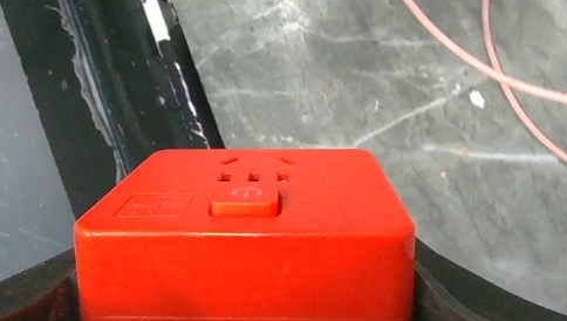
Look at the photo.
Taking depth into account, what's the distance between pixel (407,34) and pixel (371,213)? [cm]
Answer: ~17.0 cm
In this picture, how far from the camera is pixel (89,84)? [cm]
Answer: ~32.0 cm
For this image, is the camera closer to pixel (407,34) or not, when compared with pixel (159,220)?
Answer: no
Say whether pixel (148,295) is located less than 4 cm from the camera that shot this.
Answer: no
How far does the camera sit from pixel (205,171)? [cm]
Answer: ~11.7 cm
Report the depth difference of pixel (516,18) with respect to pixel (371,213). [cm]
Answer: ~12.9 cm
